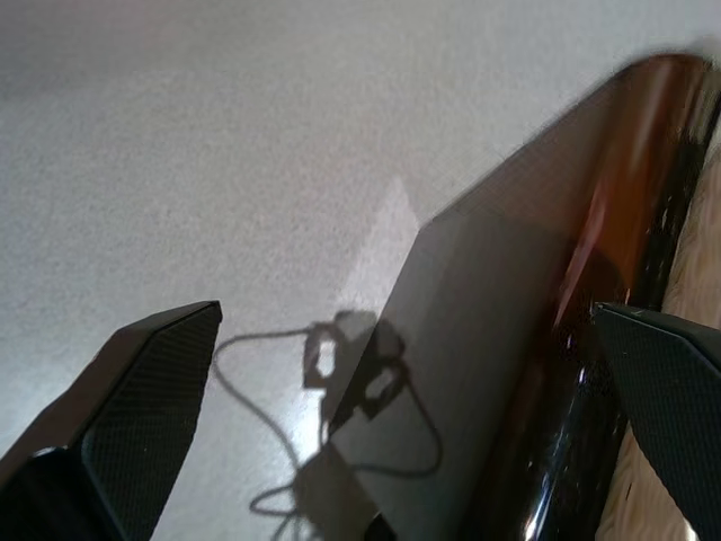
Checking: how far is the spot at pixel <549, 453> from my camera right now? Answer in millimetres. Roughly is fine. Just the number. 166
Depth of the spot at pixel <715, 116> from the viewer? Answer in millimetres. Roughly is fine. Just the number. 209
What's the depth of the spot at pixel <64, 21> in this frame? Answer in millimetres. Roughly is fine. Just the number. 651
which one is more distant the spot at pixel <691, 179> or the spot at pixel <463, 19> spot at pixel <463, 19>
How far back from the lens is the spot at pixel <193, 53>? Answer in millimetres. Roughly is fine. Just the number. 639
How far does the camera sit from the spot at pixel <480, 347>? Answer in millimetres. Roughly is fine. Just the number. 236
Now find how far the spot at pixel <64, 21> is from the spot at pixel <715, 116>. Answer in millimetres. Roughly is fine. Just the number. 812
